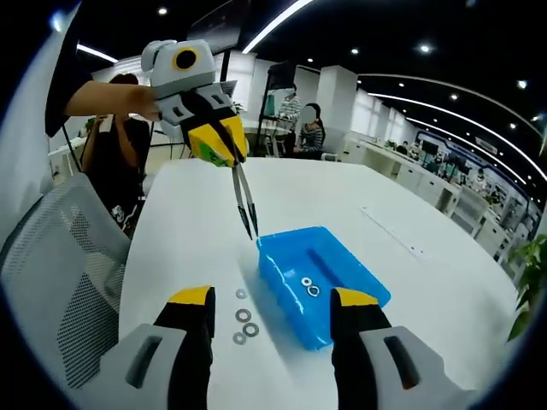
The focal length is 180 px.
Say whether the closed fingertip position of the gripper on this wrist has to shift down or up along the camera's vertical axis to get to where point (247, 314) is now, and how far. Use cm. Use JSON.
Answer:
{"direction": "down", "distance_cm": 6.8}

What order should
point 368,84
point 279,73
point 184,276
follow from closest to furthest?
point 184,276, point 279,73, point 368,84

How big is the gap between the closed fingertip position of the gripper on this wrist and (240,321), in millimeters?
102

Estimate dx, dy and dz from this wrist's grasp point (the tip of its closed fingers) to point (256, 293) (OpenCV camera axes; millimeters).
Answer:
(-28, 52, 96)

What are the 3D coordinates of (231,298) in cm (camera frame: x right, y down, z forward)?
(-5.6, 11.6, 20.7)

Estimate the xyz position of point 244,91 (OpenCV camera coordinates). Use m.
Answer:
(-0.716, -2.780, 3.619)

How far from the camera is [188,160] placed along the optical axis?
0.663 metres

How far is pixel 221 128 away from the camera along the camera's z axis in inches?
5.64

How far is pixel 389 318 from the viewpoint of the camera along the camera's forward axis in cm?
19.2

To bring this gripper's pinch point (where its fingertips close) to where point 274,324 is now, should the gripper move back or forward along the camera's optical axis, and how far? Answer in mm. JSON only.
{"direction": "forward", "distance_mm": 59}

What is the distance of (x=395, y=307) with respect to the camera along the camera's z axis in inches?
8.15

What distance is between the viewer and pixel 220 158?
13.2 centimetres

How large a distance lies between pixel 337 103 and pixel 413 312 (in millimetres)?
4395

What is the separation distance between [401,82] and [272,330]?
496.9 centimetres

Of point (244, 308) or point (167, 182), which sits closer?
point (244, 308)

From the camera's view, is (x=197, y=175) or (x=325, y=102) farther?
(x=325, y=102)

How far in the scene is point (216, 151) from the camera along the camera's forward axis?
129mm

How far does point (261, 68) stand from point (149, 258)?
4758 millimetres

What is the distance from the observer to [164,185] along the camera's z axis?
43.9 cm

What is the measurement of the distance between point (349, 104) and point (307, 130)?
2.569 metres

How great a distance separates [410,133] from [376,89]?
272.5 centimetres

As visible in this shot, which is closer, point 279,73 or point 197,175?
point 197,175

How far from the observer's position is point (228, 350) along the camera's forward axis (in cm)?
14.5

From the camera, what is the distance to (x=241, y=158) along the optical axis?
0.139m

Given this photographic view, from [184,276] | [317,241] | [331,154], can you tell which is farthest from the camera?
[331,154]

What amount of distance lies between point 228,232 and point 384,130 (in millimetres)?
6453

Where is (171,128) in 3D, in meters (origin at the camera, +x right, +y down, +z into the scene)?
(-0.097, -0.074, 0.137)
